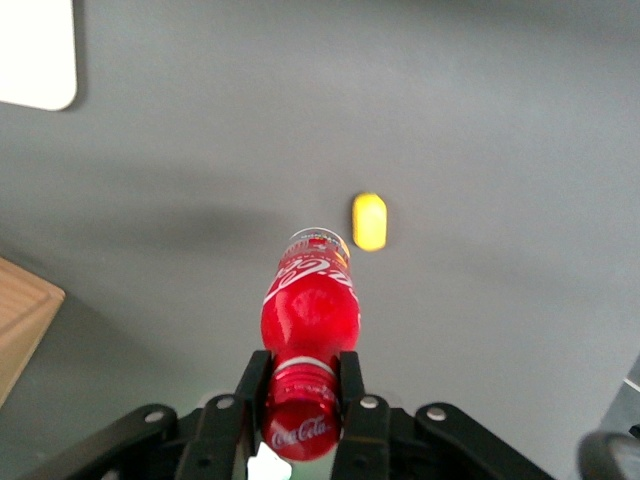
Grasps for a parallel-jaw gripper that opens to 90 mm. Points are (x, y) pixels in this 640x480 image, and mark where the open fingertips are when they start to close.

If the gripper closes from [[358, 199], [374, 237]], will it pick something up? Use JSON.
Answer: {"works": false, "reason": "too_narrow"}

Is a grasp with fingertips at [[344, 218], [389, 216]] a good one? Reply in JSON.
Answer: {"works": true}

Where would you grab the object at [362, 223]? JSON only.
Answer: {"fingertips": [[345, 220], [388, 217]]}

